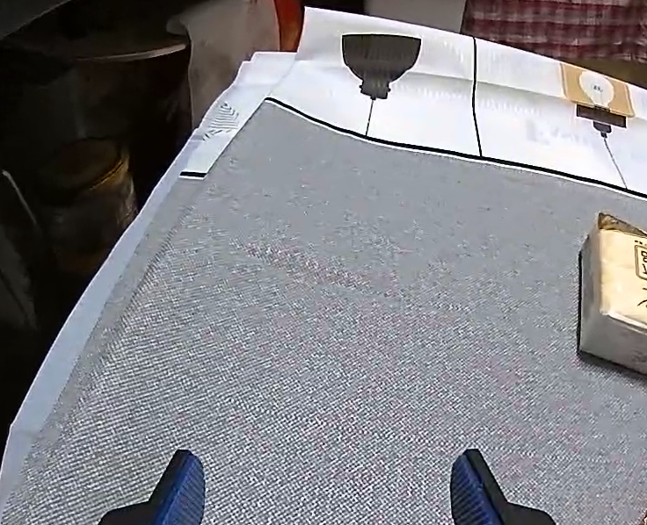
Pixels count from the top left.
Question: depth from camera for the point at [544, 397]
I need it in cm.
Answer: Approx. 18.0 cm.

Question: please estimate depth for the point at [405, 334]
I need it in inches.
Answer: Approx. 7.8 in.

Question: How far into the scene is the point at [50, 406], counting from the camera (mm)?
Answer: Approx. 163 mm.

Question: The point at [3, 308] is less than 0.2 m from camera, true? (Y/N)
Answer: N.

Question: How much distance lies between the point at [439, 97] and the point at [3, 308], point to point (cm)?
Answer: Approx. 32.1 cm.

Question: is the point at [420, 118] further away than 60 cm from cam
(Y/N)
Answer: N.

